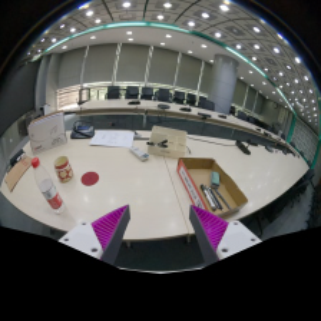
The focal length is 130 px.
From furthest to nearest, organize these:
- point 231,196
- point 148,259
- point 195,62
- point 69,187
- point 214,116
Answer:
point 195,62 > point 214,116 > point 148,259 > point 231,196 > point 69,187

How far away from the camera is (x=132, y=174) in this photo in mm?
574

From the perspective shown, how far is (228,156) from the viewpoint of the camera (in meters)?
0.890

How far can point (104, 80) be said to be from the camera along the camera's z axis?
3899 millimetres

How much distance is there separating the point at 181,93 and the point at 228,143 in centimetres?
458.1

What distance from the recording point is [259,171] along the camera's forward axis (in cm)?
78.8

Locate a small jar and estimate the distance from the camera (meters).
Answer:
(63, 169), 0.410 meters

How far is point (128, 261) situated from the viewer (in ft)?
2.503

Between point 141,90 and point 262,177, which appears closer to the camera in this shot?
point 262,177

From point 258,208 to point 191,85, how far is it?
6.141 meters

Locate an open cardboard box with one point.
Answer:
[209, 185]

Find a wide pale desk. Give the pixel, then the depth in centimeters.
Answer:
[143, 179], 55.5 centimeters

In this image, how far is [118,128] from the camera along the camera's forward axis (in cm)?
253.1

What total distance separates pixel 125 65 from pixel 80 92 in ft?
6.944

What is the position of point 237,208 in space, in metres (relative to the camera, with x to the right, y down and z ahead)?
(0.315, 0.202, 0.420)

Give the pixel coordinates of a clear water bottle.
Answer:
(47, 187)

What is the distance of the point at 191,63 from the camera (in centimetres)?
445.1

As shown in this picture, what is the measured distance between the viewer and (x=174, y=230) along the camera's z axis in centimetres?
37.1

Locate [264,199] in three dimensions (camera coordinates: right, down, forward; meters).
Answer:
(0.619, 0.241, 0.520)

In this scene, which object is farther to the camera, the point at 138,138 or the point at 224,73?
the point at 224,73

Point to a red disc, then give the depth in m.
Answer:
(90, 178), 0.500 m

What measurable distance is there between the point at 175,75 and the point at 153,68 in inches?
41.16
